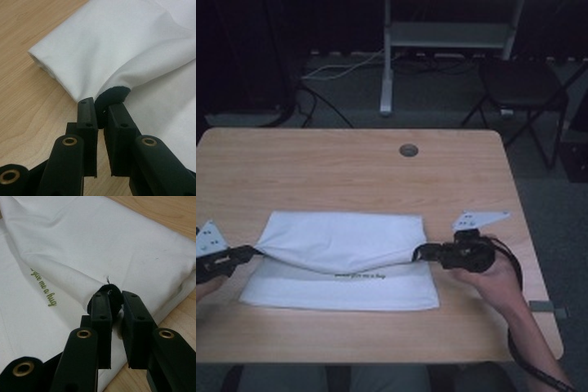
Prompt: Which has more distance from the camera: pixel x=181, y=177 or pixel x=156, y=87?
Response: Pixel x=156, y=87.

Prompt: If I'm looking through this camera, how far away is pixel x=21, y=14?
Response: 26.6 cm.

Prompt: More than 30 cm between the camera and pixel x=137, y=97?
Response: No.

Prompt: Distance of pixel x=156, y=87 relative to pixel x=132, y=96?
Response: 2.4 cm.

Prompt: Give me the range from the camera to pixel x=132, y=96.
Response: 15.7 cm.

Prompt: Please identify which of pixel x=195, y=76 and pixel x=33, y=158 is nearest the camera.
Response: Pixel x=33, y=158.

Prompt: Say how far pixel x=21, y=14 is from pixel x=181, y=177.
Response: 29.9 cm.

